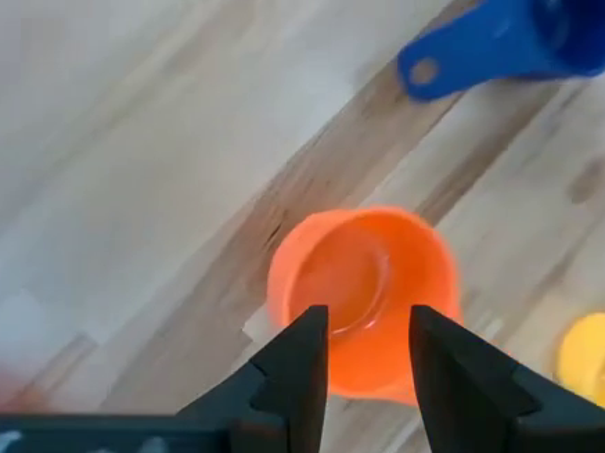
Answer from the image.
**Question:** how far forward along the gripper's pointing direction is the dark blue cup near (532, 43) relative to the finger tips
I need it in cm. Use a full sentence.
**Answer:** Along the tool axis, the dark blue cup near (532, 43) sits beyond the tool tip by 13.7cm.

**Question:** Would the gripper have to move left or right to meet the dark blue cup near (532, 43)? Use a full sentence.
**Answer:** In the photo, the dark blue cup near (532, 43) is found to the right of the gripper.

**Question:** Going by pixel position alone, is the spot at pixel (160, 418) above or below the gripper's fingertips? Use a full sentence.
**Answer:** The spot at pixel (160, 418) appears below the gripper's fingertips in the image.

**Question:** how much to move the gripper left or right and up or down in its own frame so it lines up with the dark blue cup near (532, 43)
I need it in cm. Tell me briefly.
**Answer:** Move 8.4cm right and 7.5cm up.

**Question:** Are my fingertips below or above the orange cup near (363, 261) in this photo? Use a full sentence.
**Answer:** The fingertips appear below the orange cup near (363, 261) in the photo.

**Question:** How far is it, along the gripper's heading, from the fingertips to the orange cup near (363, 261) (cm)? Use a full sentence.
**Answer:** Along the tool axis, the orange cup near (363, 261) sits beyond the tool tip by 13.3cm.

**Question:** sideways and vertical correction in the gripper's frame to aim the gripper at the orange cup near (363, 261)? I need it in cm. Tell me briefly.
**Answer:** Move the gripper 0.6cm right and 3.5cm down.

